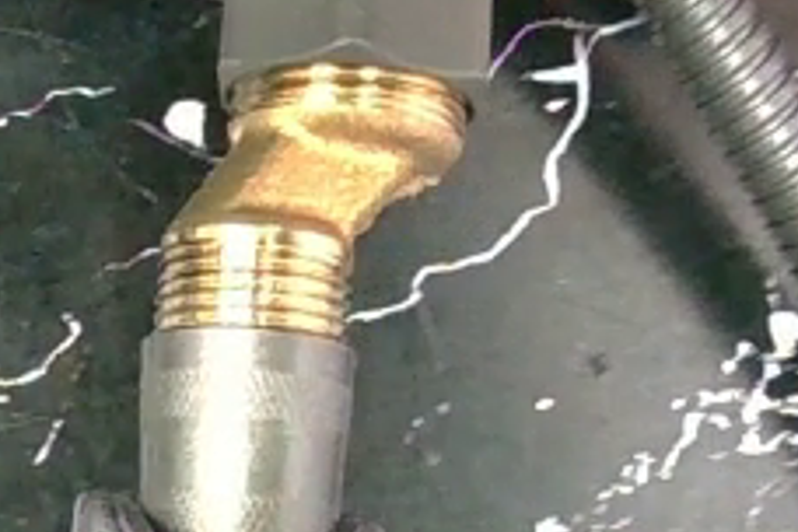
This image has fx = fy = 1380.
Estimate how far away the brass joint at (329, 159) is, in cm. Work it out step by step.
Physical span ~ 2.9 cm
Edge pixels: (248, 327), (375, 66)
Span in the image = sqrt((375 - 248)**2 + (327 - 66)**2) = 290 px
Distance = focal length * physical span / span in the image = 1380 * 2.9 / 290 = 13.8 cm
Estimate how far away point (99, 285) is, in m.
0.179
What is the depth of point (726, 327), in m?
0.205
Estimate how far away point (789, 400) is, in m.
0.207
